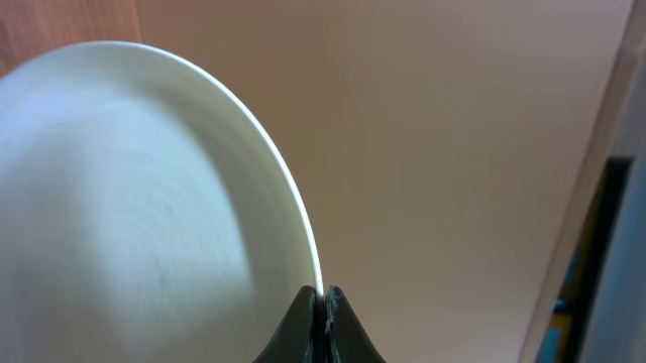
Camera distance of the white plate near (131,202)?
Its depth is about 124 millimetres.
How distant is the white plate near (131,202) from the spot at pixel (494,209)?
Straight line: 561 millimetres.
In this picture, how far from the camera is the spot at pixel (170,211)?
Looks like 121 millimetres.
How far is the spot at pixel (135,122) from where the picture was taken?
The depth is 121 millimetres.
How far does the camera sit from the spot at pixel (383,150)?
542 millimetres, roughly.
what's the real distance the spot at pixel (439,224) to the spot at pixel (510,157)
Straight line: 156 millimetres.
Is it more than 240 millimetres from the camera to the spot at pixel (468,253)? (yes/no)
yes
